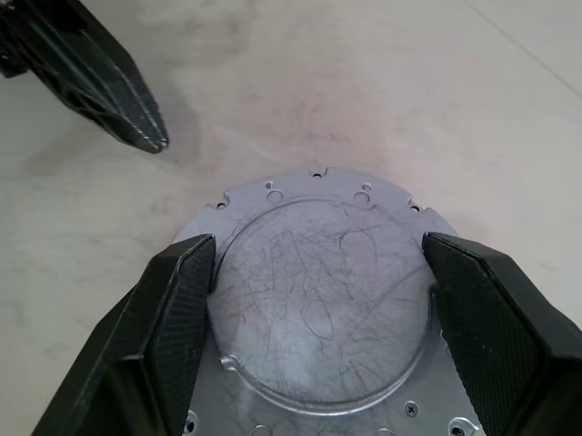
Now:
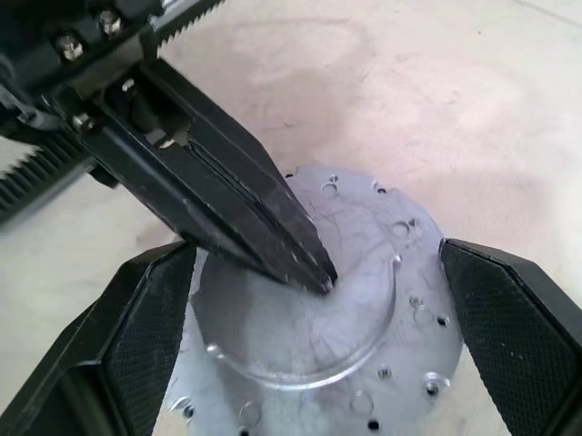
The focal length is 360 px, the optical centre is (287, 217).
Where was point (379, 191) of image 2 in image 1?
moved
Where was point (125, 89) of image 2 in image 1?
moved
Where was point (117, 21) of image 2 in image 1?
moved
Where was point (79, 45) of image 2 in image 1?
moved
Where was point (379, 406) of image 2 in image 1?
out of view
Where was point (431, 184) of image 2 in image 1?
hidden
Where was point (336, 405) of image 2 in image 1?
out of view
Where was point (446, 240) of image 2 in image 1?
on the gripper
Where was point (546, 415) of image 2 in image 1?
on the gripper
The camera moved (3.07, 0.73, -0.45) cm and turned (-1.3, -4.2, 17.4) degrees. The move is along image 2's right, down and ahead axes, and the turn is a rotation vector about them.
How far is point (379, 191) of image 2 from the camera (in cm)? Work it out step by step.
Match in image 1: it moved, so can't triangulate
Depth by eye ≈ 11.2 cm
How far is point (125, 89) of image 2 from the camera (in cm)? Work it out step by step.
Match in image 1: it moved, so can't triangulate
Depth by eye ≈ 9.7 cm
